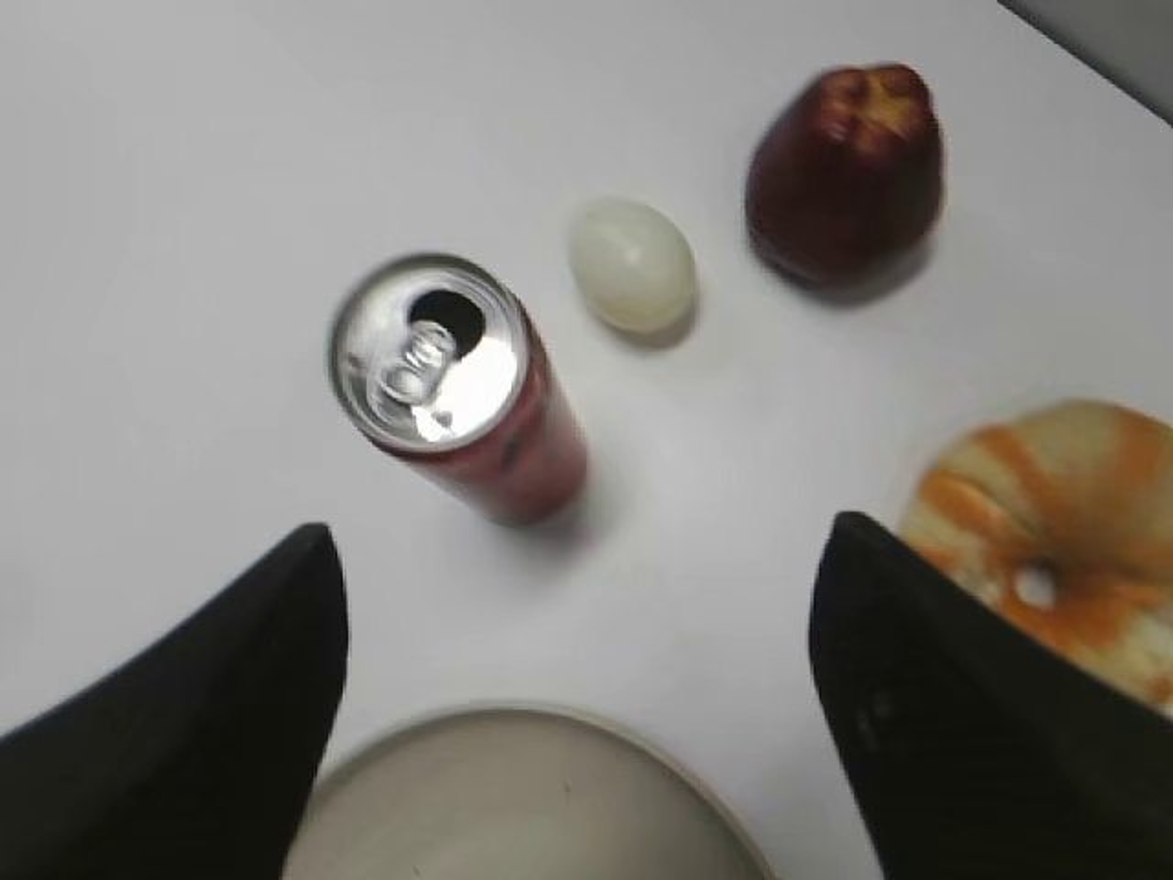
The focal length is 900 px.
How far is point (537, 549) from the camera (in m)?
0.345
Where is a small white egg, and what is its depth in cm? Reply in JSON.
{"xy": [633, 264], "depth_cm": 31.8}
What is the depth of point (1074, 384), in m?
0.337
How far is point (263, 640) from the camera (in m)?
0.092
